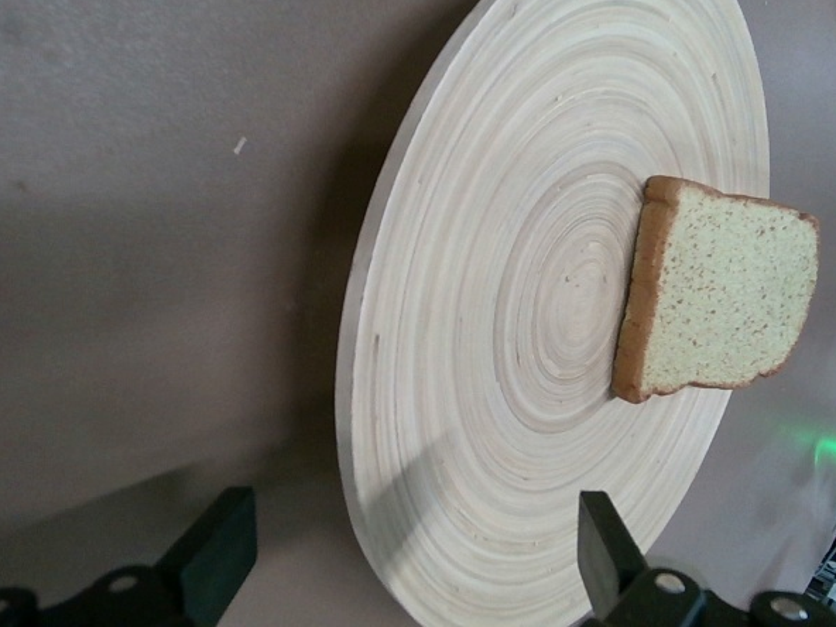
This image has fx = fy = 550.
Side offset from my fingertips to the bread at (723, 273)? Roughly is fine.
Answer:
right by 15 centimeters
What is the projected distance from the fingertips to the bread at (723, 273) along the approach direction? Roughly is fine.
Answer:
13 centimeters
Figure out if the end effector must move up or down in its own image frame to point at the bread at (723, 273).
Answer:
up
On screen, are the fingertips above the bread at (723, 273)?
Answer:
no
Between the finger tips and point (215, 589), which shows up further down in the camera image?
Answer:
point (215, 589)
